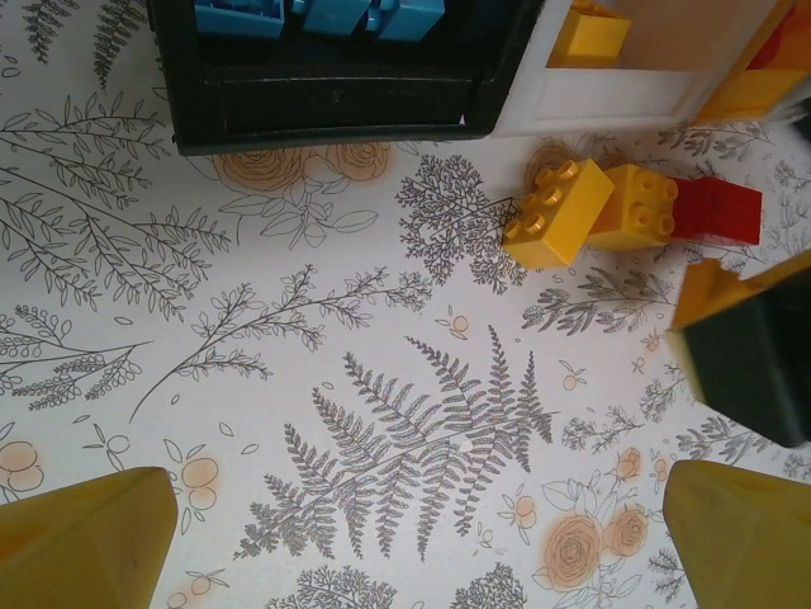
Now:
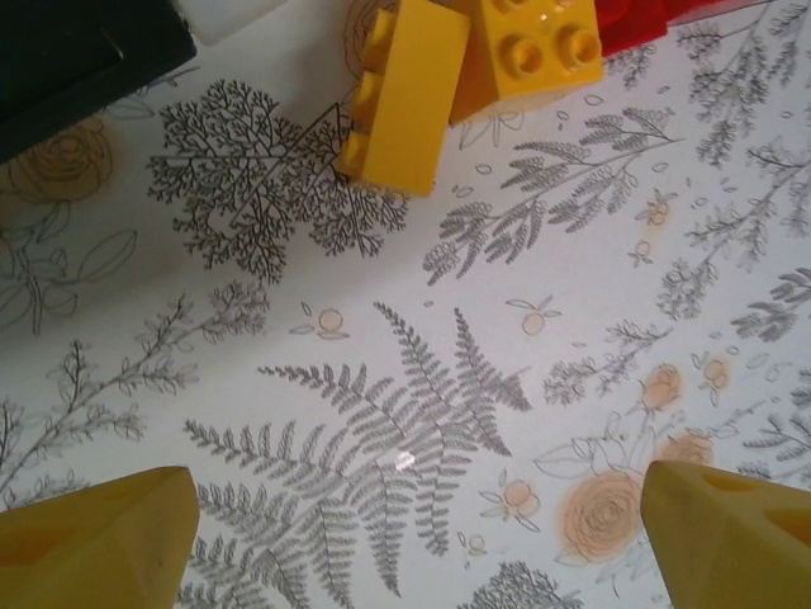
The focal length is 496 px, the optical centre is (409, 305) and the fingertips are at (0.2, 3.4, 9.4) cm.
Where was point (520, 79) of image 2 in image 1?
[635, 225]
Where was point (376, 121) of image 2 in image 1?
[558, 214]
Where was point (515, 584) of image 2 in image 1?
[500, 585]
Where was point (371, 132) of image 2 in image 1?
[554, 218]
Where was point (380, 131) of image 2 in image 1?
[558, 220]
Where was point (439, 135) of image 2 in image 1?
[583, 236]
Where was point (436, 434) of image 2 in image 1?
[491, 435]
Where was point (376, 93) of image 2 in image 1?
[561, 201]
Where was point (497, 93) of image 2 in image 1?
[620, 227]
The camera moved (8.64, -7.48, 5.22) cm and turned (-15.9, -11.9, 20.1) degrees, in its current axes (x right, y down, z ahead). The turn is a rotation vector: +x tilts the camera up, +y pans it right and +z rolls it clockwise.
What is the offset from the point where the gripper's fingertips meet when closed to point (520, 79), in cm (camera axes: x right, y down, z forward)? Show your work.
Same point in image 1: (635, 225)
Lens distortion: small
With the camera's turn undone = (635, 225) rotated by (15.9, 11.9, -20.1) degrees = (730, -64)
Parallax in x = 730 − 520 = 210 px
Pixels from centre = 730 − 409 = 321 px
Depth = (focal length × move right − pixels from centre × move ahead) ÷ parallax = (496 × 8.64 − 321 × 5.22) ÷ 210 = (4285.44 − 1675.62) ÷ 210 = 2609.82 ÷ 210 = 12.4 cm
Right of the camera = (x − centre x) × depth ÷ focal length = (520 − 409) × 12.4 ÷ 496 = 2.8 cm
Down from the camera = (y − centre y) × depth ÷ focal length = (79 − 305) × 12.4 ÷ 496 = -5.7 cm
Offset = (right, down, depth) − fingertips = (2.8, -5.7, 12.4) − (0.2, 3.4, 9.4) = (2.6, -9.1, 3.0) cm
Between the fingers? no
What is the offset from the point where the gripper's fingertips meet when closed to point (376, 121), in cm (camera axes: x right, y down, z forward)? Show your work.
Same point in image 1: (558, 214)
Lens distortion: small
With the camera's turn undone = (558, 214) rotated by (15.9, 11.9, -20.1) degrees = (626, -32)
Parallax in x = 626 − 376 = 250 px
Pixels from centre = 626 − 409 = 217 px
Depth = (focal length × move right − pixels from centre × move ahead) ÷ parallax = (496 × 8.64 − 217 × 5.22) ÷ 250 = (4285.44 − 1132.74) ÷ 250 = 3152.7 ÷ 250 = 12.6 cm
Right of the camera = (x − centre x) × depth ÷ focal length = (376 − 409) × 12.6 ÷ 496 = -0.8 cm
Down from the camera = (y − centre y) × depth ÷ focal length = (121 − 305) × 12.6 ÷ 496 = -4.7 cm
Offset = (right, down, depth) − fingertips = (-0.8, -4.7, 12.6) − (0.2, 3.4, 9.4) = (-1.0, -8.1, 3.2) cm
Between the fingers? no
